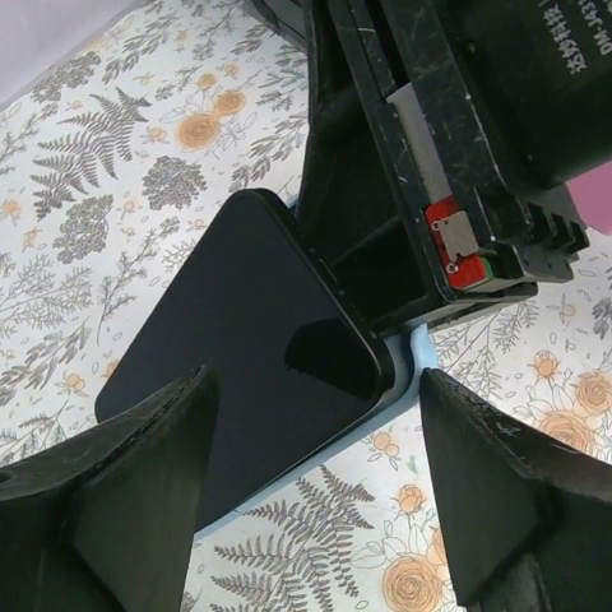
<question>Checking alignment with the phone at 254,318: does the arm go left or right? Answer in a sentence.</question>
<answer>To reach the phone at 254,318, the hand has to go left.</answer>
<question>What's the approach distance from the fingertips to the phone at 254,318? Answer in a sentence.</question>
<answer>The axial distance from the jaws to the phone at 254,318 is 0.017 metres.</answer>
